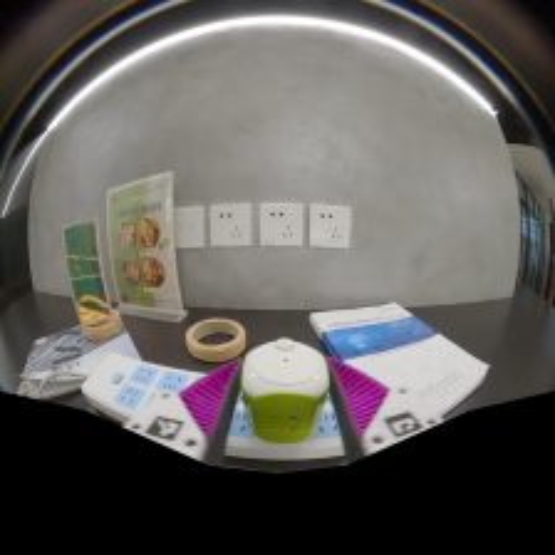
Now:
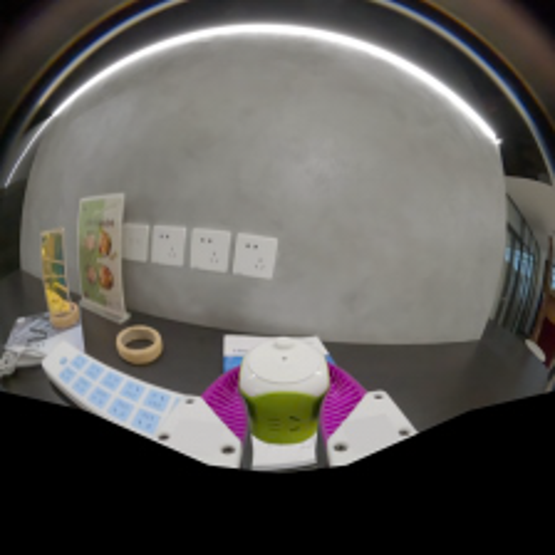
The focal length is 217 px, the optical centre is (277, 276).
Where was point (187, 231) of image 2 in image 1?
[252, 207]
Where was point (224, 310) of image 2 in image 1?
[301, 289]
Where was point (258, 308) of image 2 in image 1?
[337, 281]
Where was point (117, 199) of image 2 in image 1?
[164, 179]
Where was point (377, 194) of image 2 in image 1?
[424, 162]
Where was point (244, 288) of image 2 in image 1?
[321, 261]
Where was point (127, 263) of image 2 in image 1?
[180, 252]
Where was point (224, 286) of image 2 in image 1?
[300, 261]
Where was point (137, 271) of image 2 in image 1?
[193, 259]
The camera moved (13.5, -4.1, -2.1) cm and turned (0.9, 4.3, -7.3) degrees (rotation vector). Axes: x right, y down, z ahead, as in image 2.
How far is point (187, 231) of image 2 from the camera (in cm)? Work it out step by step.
Same point in image 1: (252, 207)
Lens distortion: too large to triangulate
Depth ≈ 44.0 cm
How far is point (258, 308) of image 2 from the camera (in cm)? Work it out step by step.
Same point in image 1: (337, 281)
Lens distortion: small
With the camera's turn undone = (337, 281) rotated by (-0.9, -4.3, 7.3) degrees = (319, 291)
Parallax in x = 319 - 258 = 61 px
Pixels from centre = 319 - 277 = 42 px
Depth = (focal length * move right - pixels from centre * move ahead) / parallax = (217 * 13.5 - 42 * (-2.1)) / 61 = (2929.5 - (-88.2)) / 61 = 3017.7 / 61 = 49.5 cm
